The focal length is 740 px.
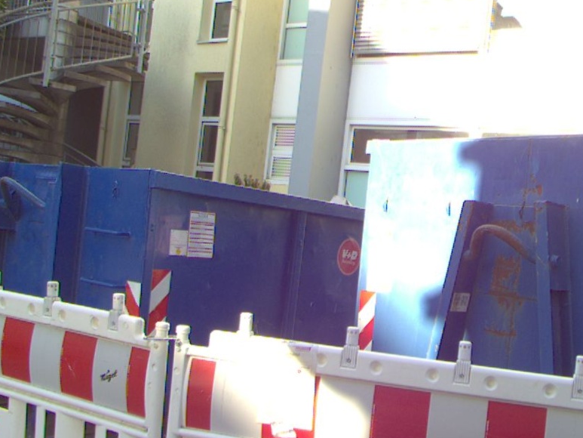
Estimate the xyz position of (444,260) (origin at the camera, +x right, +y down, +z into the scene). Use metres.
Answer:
(0.86, 0.22, 4.10)

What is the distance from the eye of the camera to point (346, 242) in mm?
6033

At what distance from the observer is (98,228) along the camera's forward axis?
16.4 feet

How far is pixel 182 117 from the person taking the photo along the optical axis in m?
13.4

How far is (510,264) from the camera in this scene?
373cm

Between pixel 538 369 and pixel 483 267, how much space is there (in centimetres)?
63

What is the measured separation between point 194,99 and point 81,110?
3.41 meters

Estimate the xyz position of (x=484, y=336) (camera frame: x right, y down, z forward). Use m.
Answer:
(1.02, 0.60, 3.84)

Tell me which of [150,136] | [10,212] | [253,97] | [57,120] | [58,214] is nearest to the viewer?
[58,214]

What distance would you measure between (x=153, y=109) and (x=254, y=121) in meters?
1.97

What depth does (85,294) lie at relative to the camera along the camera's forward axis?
5049 millimetres

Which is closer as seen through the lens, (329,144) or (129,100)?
(329,144)

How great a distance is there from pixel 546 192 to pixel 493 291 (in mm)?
570

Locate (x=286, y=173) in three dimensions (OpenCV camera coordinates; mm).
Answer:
(-49, -761, 13202)

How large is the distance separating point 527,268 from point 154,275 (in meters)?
2.31

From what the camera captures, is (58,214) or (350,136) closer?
(58,214)

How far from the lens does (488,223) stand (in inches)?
150

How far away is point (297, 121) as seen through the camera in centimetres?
1306

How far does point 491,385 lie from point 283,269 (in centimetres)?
216

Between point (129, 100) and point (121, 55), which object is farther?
point (129, 100)

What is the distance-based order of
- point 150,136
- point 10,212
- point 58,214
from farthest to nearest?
point 150,136
point 10,212
point 58,214

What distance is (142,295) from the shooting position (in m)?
4.73

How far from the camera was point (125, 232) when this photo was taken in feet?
15.8
